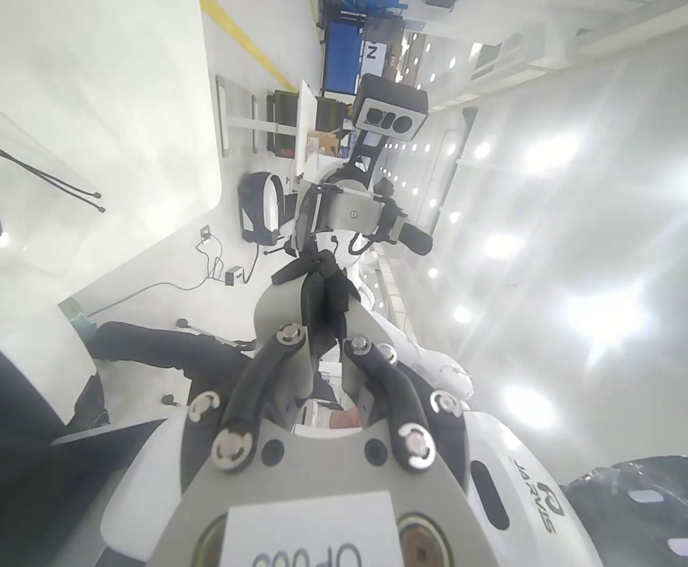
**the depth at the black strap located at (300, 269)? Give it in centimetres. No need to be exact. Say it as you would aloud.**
twelve centimetres

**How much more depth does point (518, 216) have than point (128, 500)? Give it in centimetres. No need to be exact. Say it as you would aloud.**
three hundred eighty centimetres

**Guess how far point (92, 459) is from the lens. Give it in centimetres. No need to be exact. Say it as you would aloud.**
forty-nine centimetres

